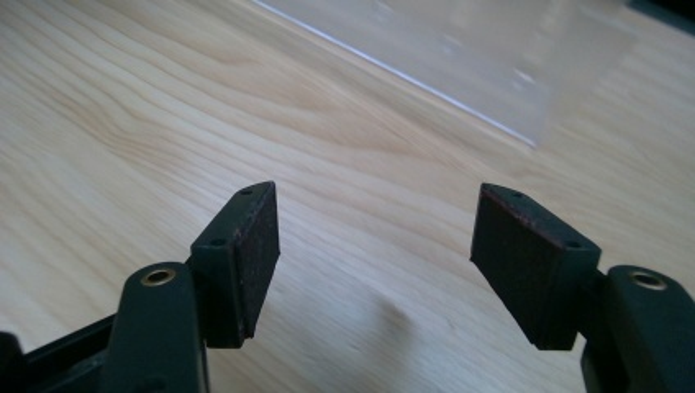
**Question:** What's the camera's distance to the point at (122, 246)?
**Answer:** The camera is 11.6 centimeters from the point at (122, 246).

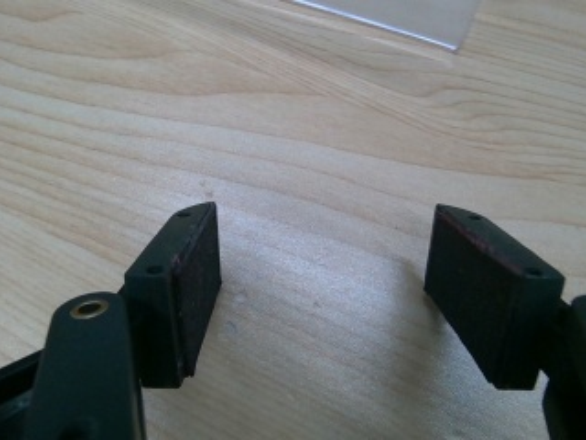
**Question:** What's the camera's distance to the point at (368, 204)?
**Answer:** The camera is 12.0 centimeters from the point at (368, 204).

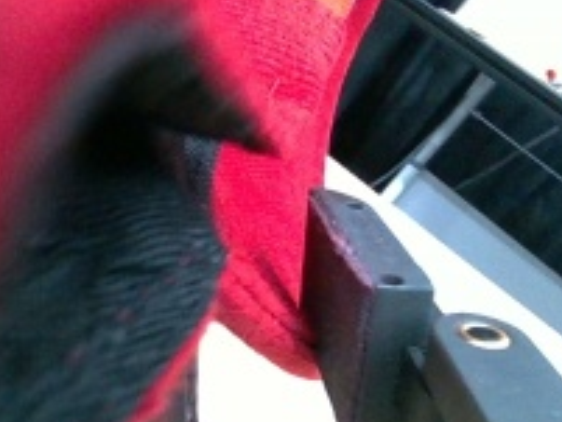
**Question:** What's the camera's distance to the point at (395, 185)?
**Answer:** The camera is 177.3 centimeters from the point at (395, 185).

